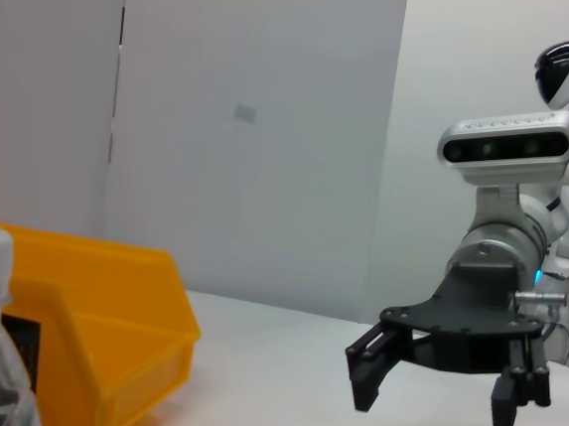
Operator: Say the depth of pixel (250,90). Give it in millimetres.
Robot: 845 mm.
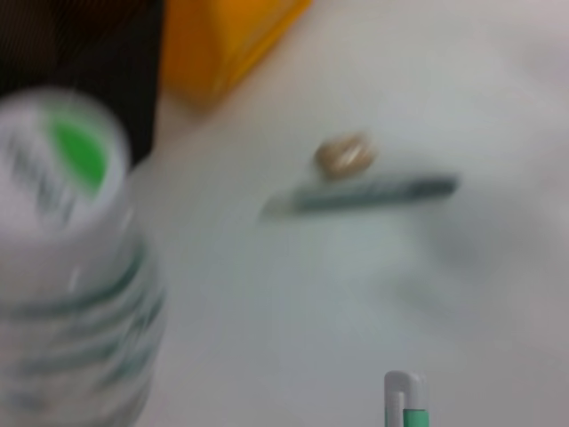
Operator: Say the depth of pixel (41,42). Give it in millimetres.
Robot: 287 mm.
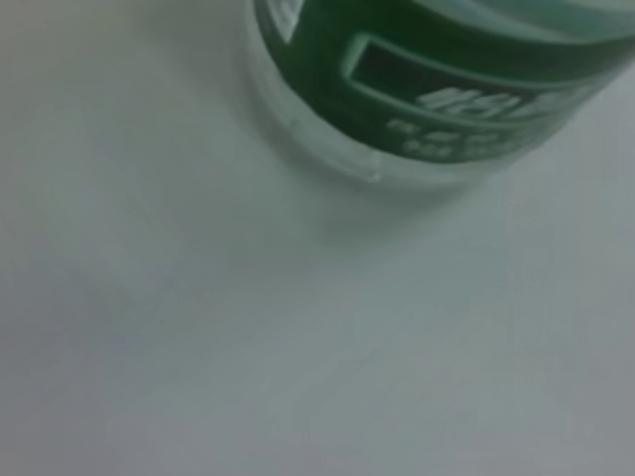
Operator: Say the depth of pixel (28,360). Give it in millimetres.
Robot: 201 mm.
